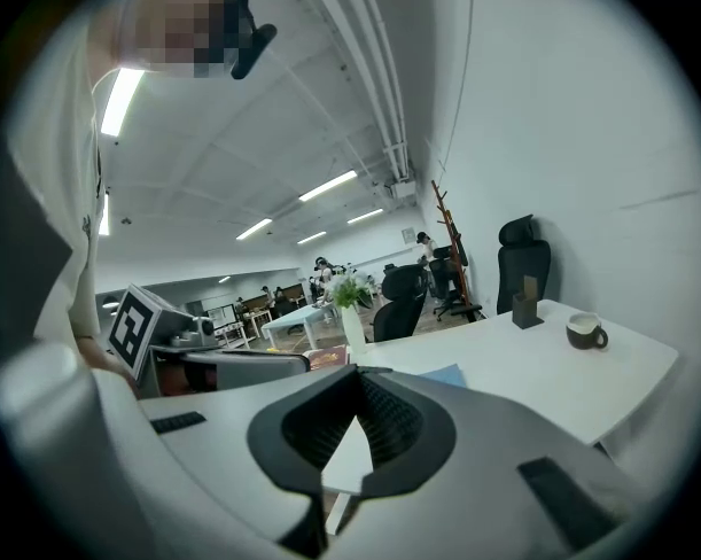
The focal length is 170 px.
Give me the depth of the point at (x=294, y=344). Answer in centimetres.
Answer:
355.2 cm
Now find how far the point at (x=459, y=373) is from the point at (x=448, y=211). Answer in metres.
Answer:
1.419 m
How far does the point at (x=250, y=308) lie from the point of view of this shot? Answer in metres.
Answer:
4.904 m
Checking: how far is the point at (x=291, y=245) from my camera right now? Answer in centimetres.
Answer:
601.6 cm
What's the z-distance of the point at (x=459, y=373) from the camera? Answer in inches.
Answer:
13.9 in
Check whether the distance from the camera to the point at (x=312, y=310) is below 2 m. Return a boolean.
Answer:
False
